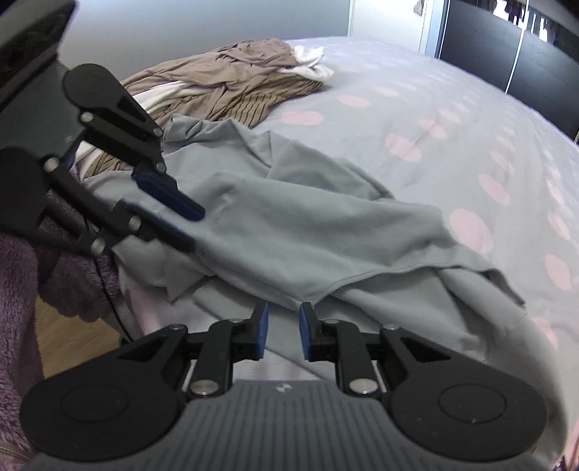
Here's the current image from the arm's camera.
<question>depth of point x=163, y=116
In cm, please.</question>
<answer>around 42.8 centimetres</answer>
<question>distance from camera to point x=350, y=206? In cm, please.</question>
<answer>around 22.7 centimetres</answer>
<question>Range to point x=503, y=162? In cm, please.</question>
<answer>around 42.0 centimetres</answer>
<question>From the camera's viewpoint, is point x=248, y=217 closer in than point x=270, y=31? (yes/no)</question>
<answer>yes</answer>
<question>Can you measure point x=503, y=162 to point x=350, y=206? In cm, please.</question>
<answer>around 47.0 centimetres</answer>
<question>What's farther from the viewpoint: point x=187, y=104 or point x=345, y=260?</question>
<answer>point x=187, y=104</answer>
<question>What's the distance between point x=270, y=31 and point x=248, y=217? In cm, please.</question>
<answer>around 223.7 centimetres</answer>
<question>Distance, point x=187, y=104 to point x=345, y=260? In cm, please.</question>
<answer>around 40.2 centimetres</answer>
